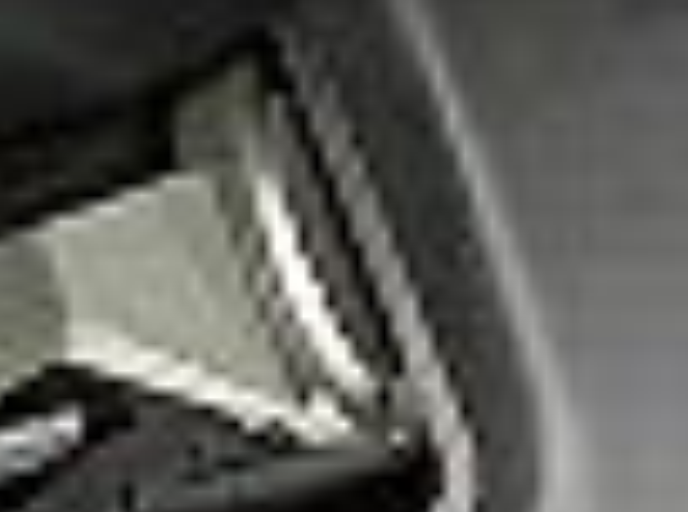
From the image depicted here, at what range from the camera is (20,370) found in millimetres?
246

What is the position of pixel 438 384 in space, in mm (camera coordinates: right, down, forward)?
(27, 39, 388)

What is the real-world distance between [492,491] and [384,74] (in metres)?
0.140

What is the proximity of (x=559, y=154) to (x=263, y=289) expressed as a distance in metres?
0.115

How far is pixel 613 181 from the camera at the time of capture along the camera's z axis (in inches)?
15.68

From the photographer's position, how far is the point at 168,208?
0.314 m

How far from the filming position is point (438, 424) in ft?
1.284

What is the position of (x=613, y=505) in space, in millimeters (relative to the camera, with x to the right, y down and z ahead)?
(81, 77, 405)

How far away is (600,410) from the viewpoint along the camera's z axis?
0.403 metres

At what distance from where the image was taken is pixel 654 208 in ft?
1.301

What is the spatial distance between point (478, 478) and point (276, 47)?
0.502 feet

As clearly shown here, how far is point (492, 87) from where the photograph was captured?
0.404m

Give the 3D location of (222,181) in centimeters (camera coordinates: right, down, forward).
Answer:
(-3.4, -2.1, 33.7)

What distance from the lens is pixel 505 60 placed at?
404mm

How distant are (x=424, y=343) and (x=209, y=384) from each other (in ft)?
0.306

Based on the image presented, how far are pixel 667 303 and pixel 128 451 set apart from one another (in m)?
0.185

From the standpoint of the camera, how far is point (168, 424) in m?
0.306

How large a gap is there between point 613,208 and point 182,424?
0.530 ft
